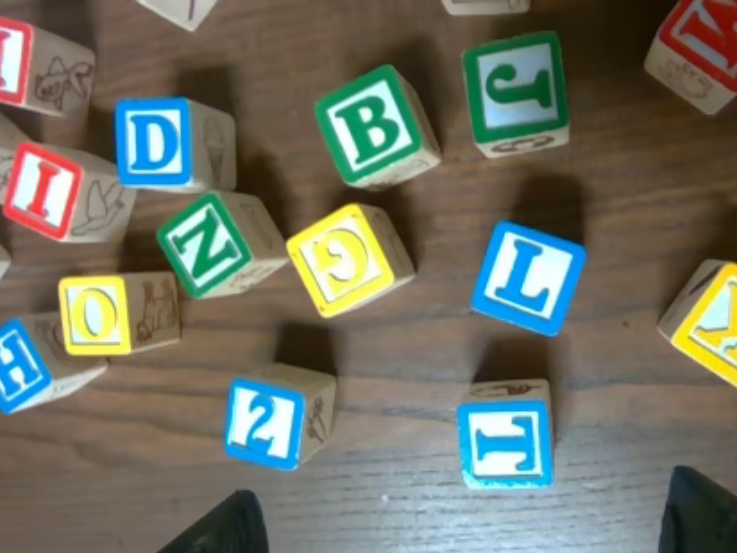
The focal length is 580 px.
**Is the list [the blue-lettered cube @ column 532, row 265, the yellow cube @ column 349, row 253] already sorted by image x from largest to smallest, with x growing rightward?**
yes

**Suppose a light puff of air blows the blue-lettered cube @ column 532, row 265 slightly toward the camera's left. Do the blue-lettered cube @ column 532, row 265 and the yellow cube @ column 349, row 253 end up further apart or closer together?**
closer together

